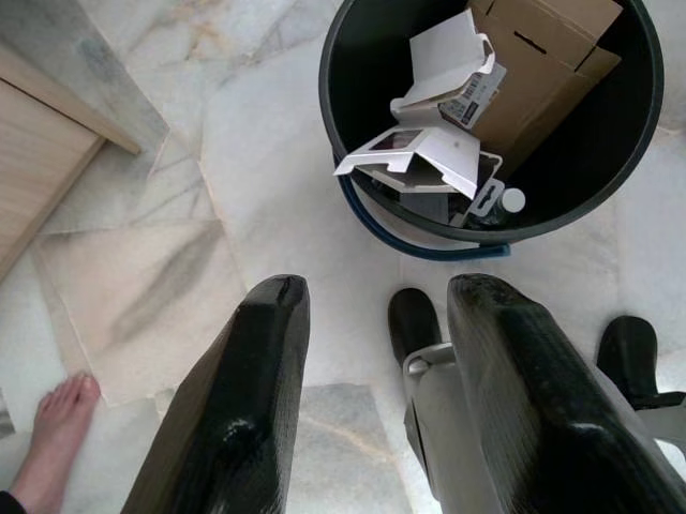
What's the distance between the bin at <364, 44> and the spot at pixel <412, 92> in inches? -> Close to 3.6 inches.
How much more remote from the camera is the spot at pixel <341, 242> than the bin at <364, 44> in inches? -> That's about 8.8 inches.
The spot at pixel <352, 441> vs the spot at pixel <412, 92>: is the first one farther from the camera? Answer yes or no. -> yes
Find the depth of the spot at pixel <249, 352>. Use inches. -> Around 2.5 inches.
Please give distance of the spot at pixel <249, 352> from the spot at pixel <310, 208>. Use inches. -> Straight line: 24.8 inches.
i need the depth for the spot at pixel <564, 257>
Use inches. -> I'd estimate 24.9 inches.
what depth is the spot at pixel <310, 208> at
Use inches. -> Approximately 27.0 inches.
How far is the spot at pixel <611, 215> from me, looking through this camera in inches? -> It's about 25.0 inches away.
